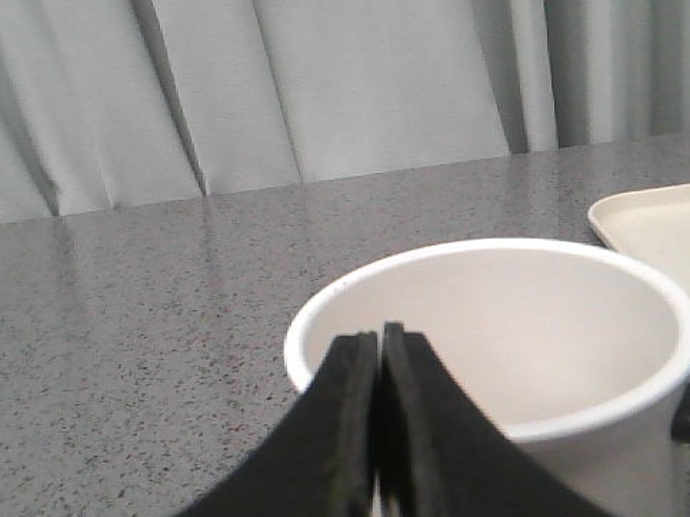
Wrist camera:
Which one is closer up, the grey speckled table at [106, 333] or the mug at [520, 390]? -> The mug.
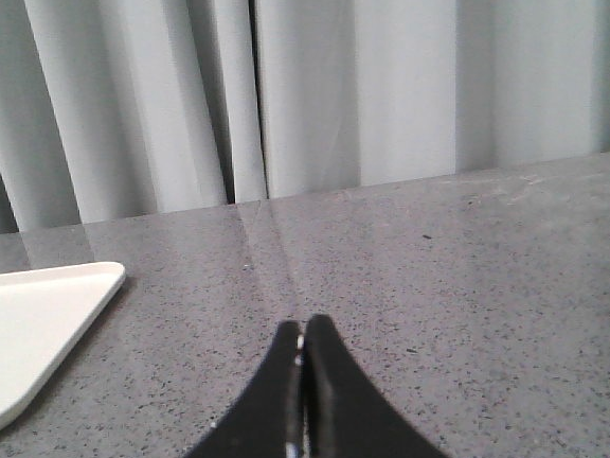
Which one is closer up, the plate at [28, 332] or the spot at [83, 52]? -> The plate at [28, 332].
